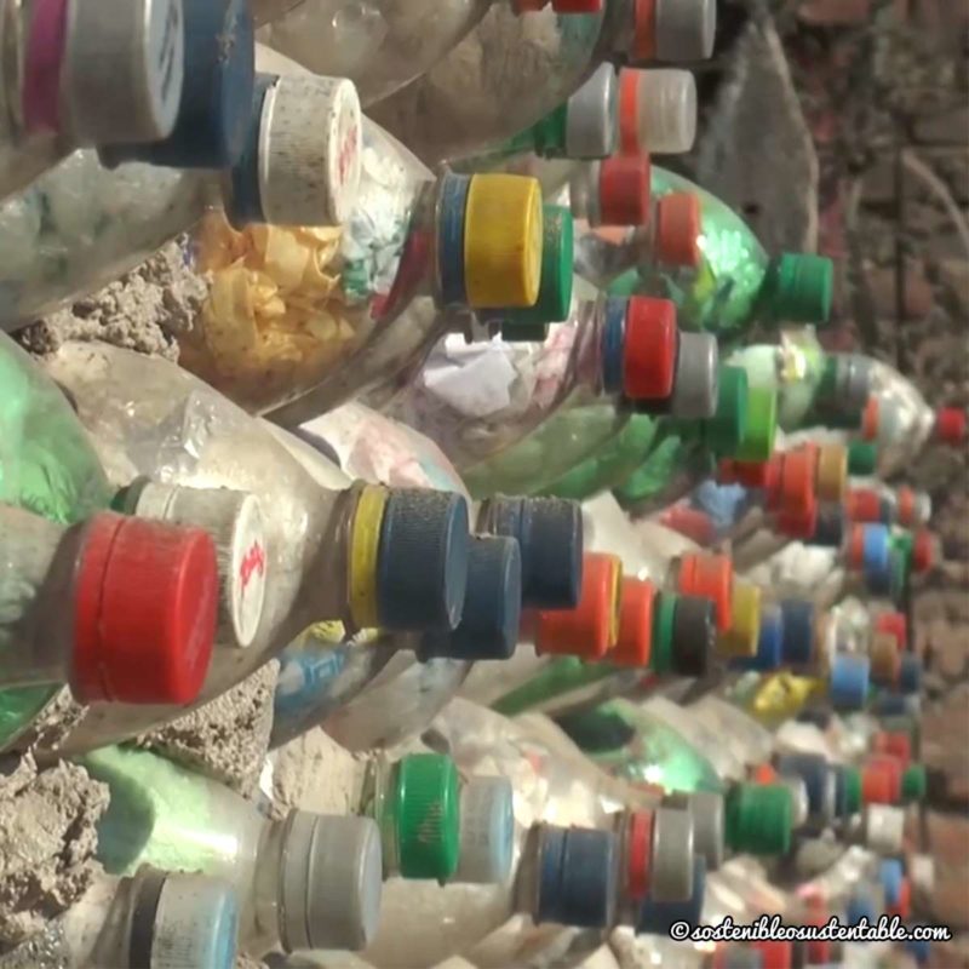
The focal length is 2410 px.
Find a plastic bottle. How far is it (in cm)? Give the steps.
Location: (292, 511)
Opposite edges: (49, 366), (452, 628)
Size in pixels = sqrt((452 - 49)^2 + (628 - 366)^2) = 481 px
Real size ≈ 10.1 cm
Depth = focal length * real size / size in pixels = 2410 * 10.1 / 481 = 50.6 cm
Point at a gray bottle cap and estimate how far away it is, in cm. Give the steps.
Location: (330, 882)
Opposite edges: (326, 947), (334, 815)
Size in pixels = sqrt((334 - 326)^2 + (947 - 815)^2) = 132 px
Real size ≈ 3.0 cm
Depth = focal length * real size / size in pixels = 2410 * 3.0 / 132 = 54.8 cm
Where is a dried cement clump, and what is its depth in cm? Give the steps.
Location: (224, 733)
Opposite edges: (177, 762), (275, 689)
Size in pixels = sqrt((275 - 177)^2 + (762 - 689)^2) = 122 px
Real size ≈ 2.8 cm
Depth = focal length * real size / size in pixels = 2410 * 2.8 / 122 = 55.3 cm
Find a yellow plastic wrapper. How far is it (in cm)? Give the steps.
Location: (269, 310)
Opposite edges: (262, 410), (274, 225)
Size in pixels = sqrt((274 - 262)^2 + (410 - 225)^2) = 185 px
Real size ≈ 4.3 cm
Depth = focal length * real size / size in pixels = 2410 * 4.3 / 185 = 56.0 cm
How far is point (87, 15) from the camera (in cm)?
38.2
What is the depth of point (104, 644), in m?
0.400
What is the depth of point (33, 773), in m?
0.481
